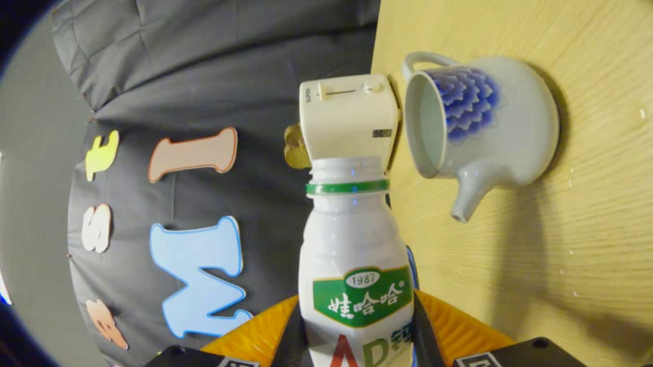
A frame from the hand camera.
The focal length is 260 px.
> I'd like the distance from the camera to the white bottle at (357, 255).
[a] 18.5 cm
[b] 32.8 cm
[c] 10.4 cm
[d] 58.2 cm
c
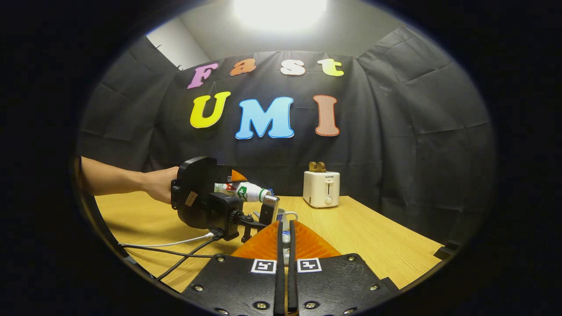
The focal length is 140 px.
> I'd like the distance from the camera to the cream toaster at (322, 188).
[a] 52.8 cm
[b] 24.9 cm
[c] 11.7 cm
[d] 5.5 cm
a
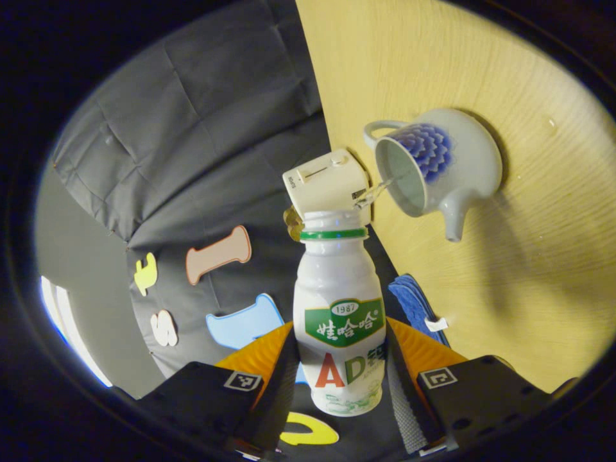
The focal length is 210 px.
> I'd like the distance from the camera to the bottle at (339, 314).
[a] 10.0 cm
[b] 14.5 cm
a
